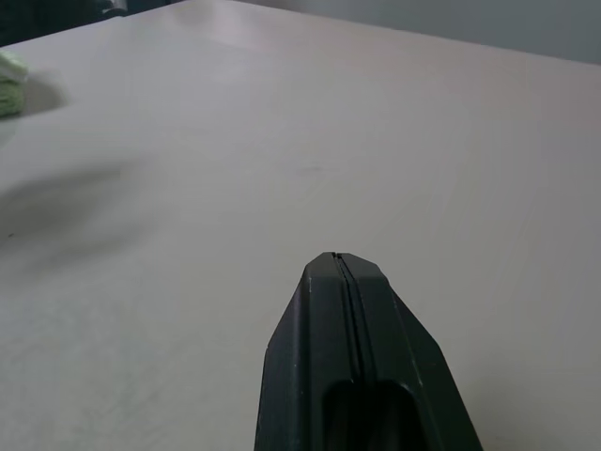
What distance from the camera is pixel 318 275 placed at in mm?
76

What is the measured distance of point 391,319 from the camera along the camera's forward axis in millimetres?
67

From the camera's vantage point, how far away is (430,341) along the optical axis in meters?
0.066

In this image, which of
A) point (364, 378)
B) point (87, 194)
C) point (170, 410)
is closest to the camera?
point (364, 378)

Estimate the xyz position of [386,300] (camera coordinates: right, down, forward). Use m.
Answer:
(0.017, 0.014, 0.070)

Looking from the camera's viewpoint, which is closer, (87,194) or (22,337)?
(22,337)

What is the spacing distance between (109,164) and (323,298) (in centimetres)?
26.3

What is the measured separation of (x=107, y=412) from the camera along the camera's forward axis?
0.478 feet

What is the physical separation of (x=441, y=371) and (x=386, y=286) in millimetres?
18

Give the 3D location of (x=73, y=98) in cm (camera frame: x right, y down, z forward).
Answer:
(-22.4, -12.8, 37.0)

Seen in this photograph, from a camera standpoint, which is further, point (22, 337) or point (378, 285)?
point (22, 337)

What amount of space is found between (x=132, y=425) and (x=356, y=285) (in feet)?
0.395

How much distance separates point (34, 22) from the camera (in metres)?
0.826

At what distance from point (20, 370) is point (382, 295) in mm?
173

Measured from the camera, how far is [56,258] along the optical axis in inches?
8.29

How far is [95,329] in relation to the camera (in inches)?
6.87

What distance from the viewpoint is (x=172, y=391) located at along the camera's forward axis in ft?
0.495

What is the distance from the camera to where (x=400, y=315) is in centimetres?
7.0

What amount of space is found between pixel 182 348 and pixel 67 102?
318 mm

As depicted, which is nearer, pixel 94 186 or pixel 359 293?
pixel 359 293

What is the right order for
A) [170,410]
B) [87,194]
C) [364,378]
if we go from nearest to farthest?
[364,378] < [170,410] < [87,194]

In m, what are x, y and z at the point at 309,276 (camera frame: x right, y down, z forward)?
(0.003, 0.010, 0.075)

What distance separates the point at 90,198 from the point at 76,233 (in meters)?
0.034
